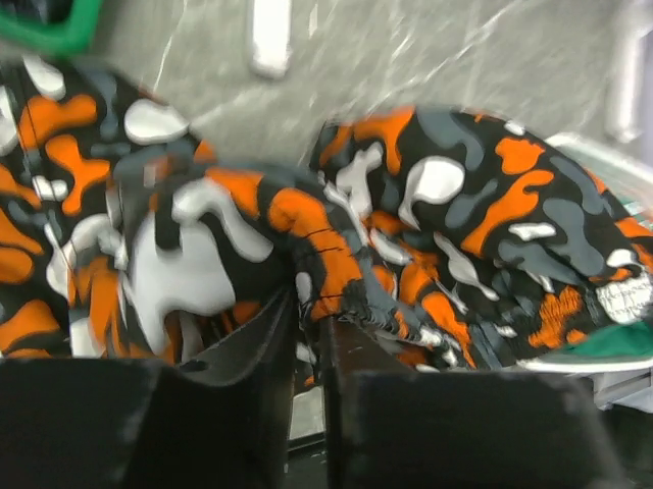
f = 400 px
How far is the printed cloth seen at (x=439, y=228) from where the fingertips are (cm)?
13.6 centimetres from the fingertips.
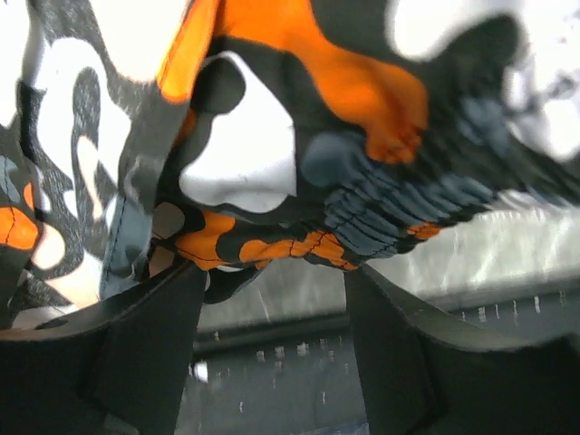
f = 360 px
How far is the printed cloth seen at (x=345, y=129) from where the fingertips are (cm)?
8.8 centimetres from the fingertips.
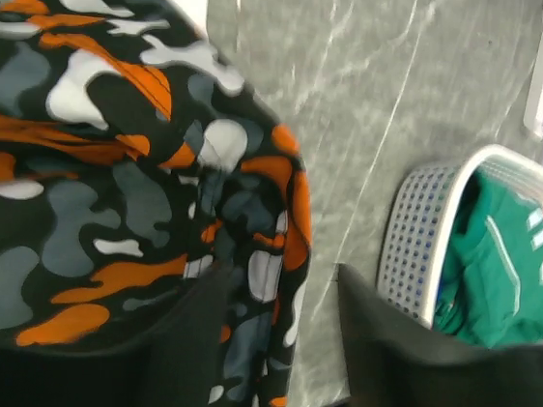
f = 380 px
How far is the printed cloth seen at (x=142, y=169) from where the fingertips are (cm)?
8.6 centimetres from the fingertips.
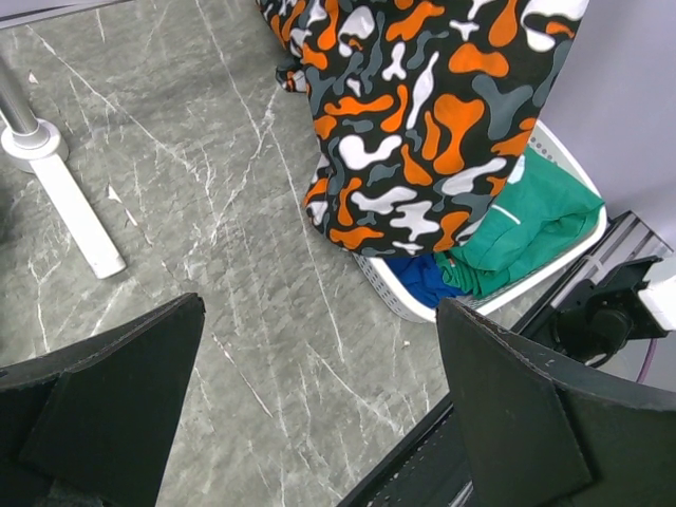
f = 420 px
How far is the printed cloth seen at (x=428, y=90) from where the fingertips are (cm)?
25.9 centimetres from the fingertips.
